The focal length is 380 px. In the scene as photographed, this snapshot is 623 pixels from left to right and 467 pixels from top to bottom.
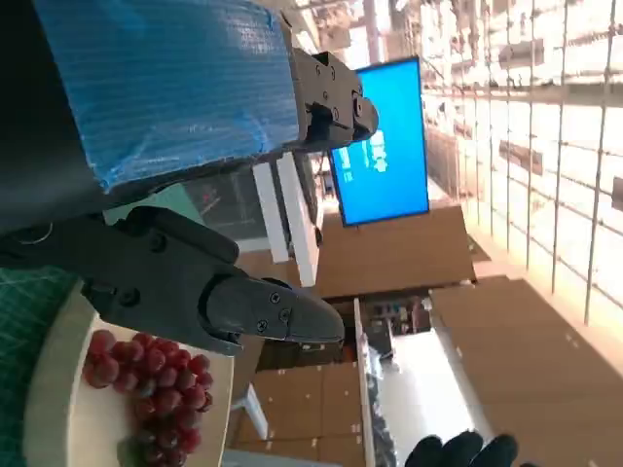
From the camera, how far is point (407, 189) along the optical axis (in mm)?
1429

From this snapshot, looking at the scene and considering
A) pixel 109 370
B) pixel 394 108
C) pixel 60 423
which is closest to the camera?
pixel 60 423

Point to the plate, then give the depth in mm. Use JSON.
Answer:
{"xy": [58, 410], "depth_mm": 214}

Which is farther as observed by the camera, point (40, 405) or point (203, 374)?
point (203, 374)

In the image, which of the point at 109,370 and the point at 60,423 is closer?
the point at 60,423

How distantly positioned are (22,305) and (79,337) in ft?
0.15

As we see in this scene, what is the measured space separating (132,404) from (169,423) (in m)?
0.04

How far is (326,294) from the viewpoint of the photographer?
406.9cm

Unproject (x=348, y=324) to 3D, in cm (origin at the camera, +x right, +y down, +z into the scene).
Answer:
(36.6, 83.7, 361.3)

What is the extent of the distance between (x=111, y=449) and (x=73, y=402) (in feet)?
0.38

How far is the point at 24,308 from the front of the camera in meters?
0.24

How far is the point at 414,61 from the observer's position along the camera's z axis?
1249 mm

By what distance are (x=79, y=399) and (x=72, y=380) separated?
0.07 m

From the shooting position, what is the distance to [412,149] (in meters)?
1.37

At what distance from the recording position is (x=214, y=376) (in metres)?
0.41

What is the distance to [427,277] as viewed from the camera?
3.87 meters

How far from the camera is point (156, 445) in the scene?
326 mm

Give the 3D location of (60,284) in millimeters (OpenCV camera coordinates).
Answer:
(-181, 35, 275)
